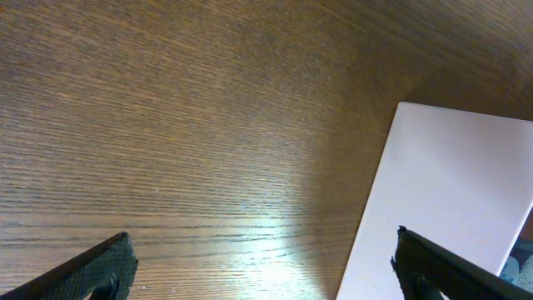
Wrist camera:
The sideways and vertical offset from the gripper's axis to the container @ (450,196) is 11.1 centimetres right and 2.3 centimetres down.
